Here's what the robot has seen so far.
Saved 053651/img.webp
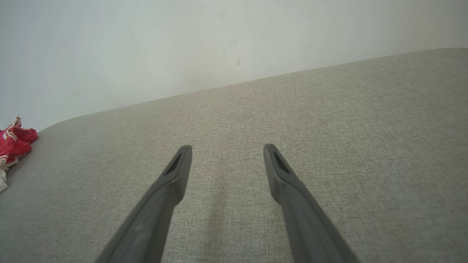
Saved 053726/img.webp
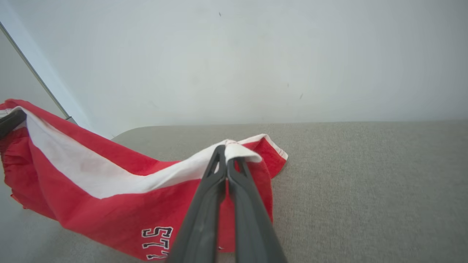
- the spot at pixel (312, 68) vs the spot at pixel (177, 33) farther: the spot at pixel (177, 33)
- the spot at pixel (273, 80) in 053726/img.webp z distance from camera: 47.0 cm
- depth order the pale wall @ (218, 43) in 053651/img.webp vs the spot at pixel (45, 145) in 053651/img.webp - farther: the pale wall @ (218, 43) in 053651/img.webp
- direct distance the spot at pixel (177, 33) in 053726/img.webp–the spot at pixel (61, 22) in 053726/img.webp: 52.9 cm
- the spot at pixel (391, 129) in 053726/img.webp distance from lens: 27.9 cm
